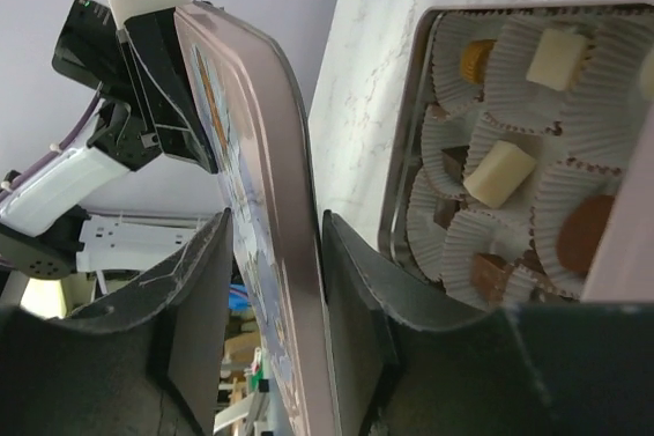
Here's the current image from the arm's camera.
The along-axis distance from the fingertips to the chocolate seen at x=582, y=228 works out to 23mm.
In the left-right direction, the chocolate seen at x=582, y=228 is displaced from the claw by 134mm right.
